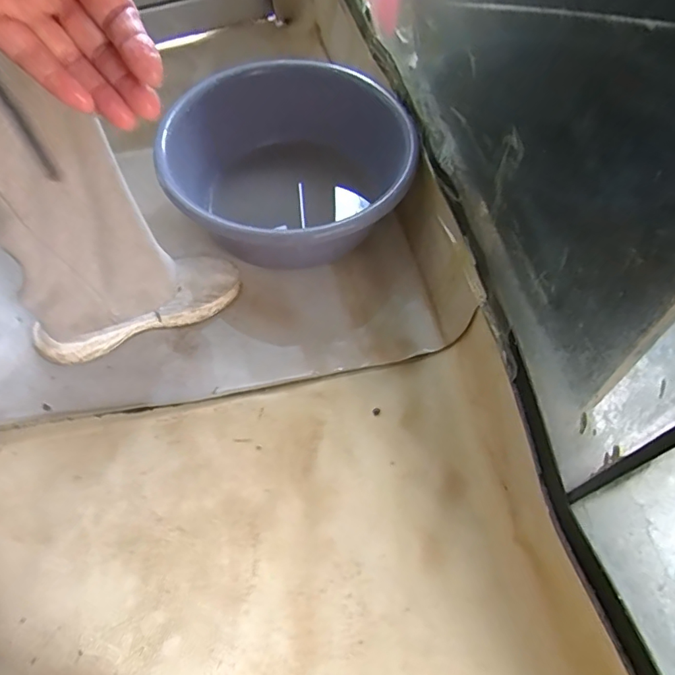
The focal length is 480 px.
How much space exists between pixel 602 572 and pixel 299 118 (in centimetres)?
71.8

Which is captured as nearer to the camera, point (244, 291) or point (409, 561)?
point (409, 561)

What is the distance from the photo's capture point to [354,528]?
0.538 meters

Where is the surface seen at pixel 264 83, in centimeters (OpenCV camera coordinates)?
(-11.4, -39.4, 75.1)

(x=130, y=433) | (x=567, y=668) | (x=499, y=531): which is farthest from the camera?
(x=130, y=433)

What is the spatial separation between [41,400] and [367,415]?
40.7 cm

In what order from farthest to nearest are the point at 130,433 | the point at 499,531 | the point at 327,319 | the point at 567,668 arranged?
the point at 327,319
the point at 130,433
the point at 499,531
the point at 567,668

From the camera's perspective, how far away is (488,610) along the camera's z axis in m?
0.487

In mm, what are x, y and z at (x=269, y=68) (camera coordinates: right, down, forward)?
(-102, -407, 733)

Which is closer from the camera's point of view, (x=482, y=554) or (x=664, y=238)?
(x=664, y=238)

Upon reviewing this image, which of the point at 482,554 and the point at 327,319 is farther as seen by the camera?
the point at 327,319

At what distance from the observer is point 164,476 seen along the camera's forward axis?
1.844ft

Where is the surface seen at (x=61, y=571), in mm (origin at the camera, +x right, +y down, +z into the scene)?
(-289, 246, 508)

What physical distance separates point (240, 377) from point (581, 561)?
42.0cm

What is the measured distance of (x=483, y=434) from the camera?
0.566 meters

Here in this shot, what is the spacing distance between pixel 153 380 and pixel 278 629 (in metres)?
0.327

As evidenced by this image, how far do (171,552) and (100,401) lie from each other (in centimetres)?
21.0

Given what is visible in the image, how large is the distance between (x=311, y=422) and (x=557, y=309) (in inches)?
12.31

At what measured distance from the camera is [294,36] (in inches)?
38.99

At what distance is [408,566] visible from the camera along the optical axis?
20.29 inches

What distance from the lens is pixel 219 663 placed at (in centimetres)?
47.3

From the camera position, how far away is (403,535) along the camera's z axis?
1.748 ft

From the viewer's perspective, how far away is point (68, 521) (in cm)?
53.5
